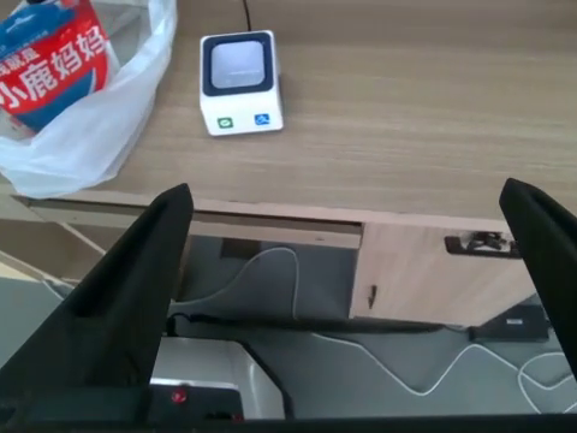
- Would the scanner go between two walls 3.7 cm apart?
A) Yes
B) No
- B)
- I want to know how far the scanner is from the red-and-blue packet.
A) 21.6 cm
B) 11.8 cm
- A)
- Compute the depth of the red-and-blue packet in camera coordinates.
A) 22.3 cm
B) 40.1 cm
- B)
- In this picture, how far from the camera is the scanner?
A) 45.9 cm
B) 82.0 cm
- A)
